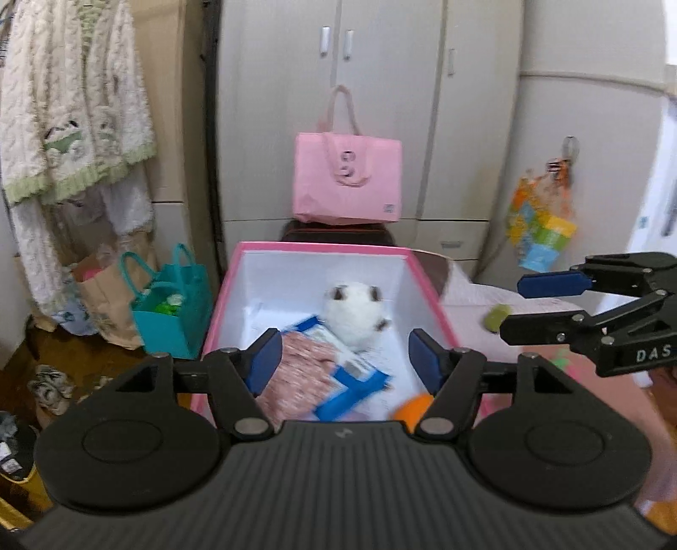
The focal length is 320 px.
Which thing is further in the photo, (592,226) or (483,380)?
(592,226)

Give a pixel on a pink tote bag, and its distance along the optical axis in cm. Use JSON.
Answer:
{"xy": [347, 177], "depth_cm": 87.8}

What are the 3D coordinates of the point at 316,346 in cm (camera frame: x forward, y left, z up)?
(26.8, 2.3, -7.3)

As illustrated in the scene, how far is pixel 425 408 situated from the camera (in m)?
0.26

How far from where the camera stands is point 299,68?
0.79 meters

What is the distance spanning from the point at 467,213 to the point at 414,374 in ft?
3.18

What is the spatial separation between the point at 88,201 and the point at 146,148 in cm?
37.5

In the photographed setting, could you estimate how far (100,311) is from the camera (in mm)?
768

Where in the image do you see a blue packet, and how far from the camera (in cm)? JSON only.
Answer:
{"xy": [351, 380], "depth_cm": 27.6}

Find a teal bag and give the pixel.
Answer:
(169,309)

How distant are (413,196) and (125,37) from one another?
110.4 centimetres

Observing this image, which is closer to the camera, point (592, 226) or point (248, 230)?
point (592, 226)

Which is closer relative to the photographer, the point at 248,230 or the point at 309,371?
the point at 309,371

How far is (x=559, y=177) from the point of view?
0.74 meters

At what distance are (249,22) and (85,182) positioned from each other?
0.63 meters

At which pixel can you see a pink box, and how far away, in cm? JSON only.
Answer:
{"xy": [321, 248], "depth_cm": 36.3}

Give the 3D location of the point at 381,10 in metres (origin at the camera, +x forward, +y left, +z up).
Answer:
(0.724, -0.120, 0.761)

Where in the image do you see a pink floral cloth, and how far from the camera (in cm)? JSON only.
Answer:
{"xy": [295, 372], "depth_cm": 24.1}

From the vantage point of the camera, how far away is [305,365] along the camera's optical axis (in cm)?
24.6

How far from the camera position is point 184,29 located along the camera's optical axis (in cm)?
72.9

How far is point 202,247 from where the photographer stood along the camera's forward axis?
1.19 metres

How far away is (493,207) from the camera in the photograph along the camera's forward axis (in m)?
1.17
